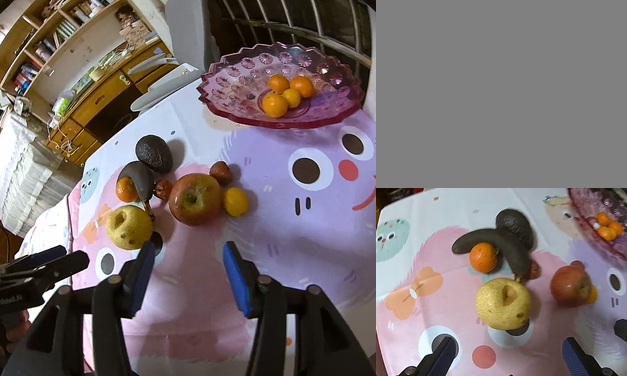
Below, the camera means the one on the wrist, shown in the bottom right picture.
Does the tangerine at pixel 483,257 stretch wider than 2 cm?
yes

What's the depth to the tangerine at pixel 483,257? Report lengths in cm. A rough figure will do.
around 21 cm

